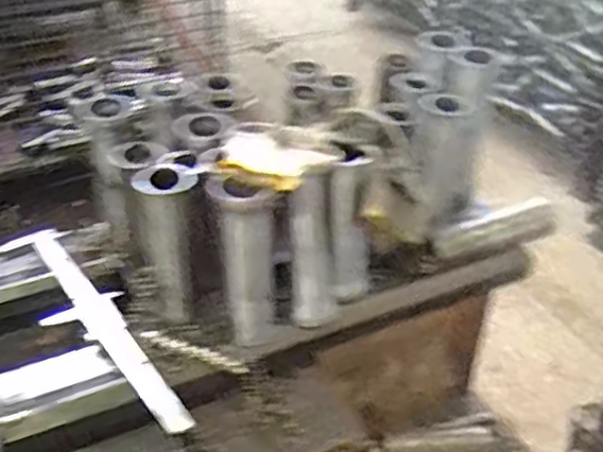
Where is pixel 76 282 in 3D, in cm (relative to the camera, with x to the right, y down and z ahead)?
(-27.7, 7.0, 87.9)

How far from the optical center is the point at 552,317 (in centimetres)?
210.2

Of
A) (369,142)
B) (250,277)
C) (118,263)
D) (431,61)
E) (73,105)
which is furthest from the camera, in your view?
(73,105)

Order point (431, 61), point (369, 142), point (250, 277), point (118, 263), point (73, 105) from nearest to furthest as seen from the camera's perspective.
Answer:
1. point (250, 277)
2. point (369, 142)
3. point (118, 263)
4. point (431, 61)
5. point (73, 105)

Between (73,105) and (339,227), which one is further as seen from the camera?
(73,105)

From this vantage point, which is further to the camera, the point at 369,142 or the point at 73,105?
the point at 73,105

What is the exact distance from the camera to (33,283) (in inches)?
34.15

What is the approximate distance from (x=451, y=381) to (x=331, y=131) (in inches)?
18.61

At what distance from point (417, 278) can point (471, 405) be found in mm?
343

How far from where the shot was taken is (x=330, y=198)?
0.768 meters

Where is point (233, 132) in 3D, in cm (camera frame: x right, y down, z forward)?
(-7.7, -10.3, 80.7)

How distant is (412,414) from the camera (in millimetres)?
1070

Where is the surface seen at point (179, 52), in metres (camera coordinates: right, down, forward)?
(-0.414, -0.585, 2.469)

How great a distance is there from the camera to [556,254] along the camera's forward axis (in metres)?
2.260

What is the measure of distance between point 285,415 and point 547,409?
1280 millimetres

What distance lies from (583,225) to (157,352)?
1836 mm

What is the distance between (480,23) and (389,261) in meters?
2.080

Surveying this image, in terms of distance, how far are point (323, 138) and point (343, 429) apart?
328mm

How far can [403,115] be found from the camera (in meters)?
0.883

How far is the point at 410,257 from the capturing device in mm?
894

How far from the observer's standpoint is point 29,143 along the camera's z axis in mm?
2232

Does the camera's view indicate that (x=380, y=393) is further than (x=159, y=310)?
Yes

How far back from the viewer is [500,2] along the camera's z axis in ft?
8.866
